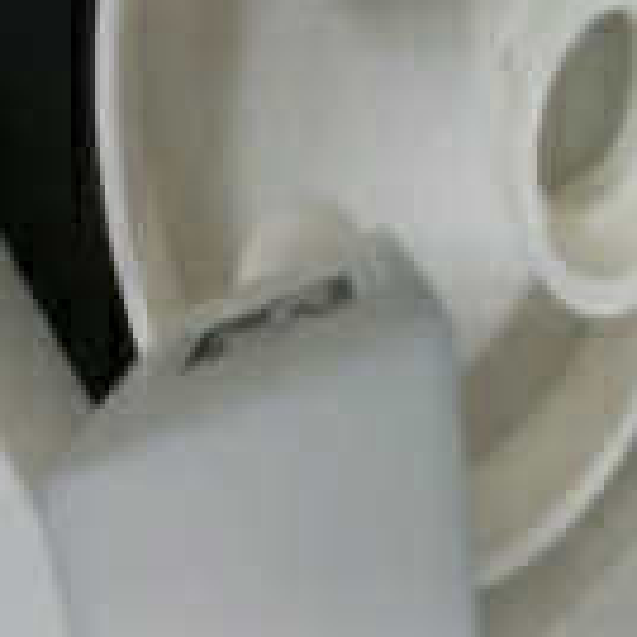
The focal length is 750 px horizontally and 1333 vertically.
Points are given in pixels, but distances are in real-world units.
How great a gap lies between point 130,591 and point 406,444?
0.083 feet

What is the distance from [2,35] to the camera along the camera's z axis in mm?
145

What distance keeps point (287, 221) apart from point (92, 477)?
8.7 cm

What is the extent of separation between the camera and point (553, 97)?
0.149 meters

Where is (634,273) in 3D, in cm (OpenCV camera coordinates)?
(5.5, -0.4, 13.2)

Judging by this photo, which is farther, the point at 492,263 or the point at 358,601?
the point at 492,263

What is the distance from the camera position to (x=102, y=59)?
12.7 cm

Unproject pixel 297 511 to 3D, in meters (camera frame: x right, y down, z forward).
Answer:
(-0.002, 0.009, 0.065)

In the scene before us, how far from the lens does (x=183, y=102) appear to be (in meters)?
0.144

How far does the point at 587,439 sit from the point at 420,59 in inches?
1.99

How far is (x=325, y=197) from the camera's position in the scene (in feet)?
0.485

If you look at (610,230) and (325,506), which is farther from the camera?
(610,230)

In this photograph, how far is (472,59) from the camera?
14.4cm

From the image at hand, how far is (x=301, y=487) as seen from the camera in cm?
6.4

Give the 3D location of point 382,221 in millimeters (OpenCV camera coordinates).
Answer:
(13, -11, 149)

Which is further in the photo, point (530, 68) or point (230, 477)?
point (530, 68)

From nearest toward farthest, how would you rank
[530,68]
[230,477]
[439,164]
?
1. [230,477]
2. [530,68]
3. [439,164]

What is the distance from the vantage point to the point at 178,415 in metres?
0.065

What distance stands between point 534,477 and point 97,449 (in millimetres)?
104

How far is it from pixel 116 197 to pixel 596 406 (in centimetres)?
9.0

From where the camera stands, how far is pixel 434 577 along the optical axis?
6.6 centimetres

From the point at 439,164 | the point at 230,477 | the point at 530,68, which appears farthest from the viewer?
the point at 439,164
